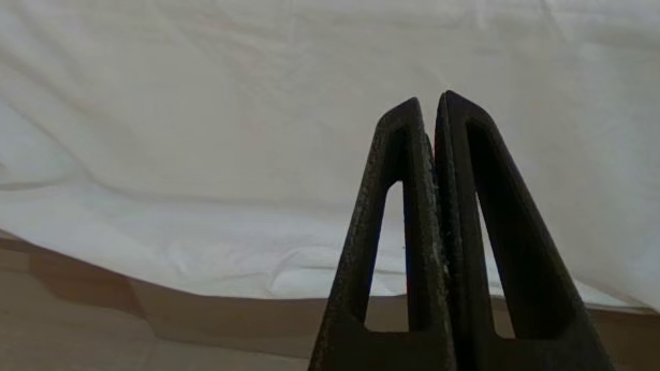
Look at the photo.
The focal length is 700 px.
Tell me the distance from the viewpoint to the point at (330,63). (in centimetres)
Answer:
42.0
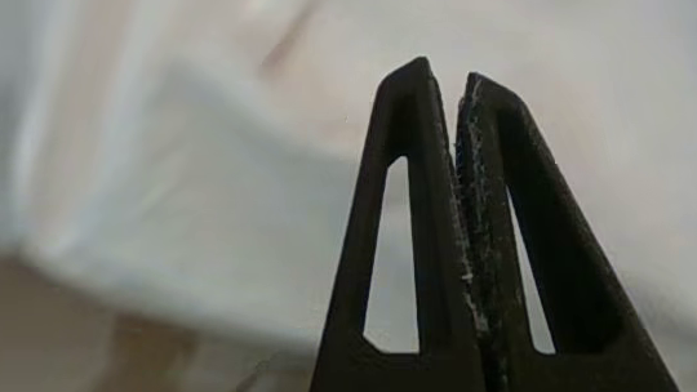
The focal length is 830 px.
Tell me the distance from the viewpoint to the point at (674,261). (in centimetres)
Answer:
29.9
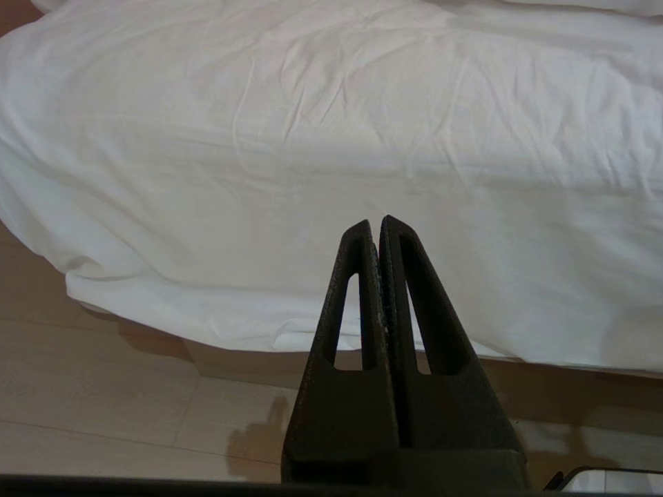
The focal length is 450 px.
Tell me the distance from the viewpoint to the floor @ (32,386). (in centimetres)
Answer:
82.5
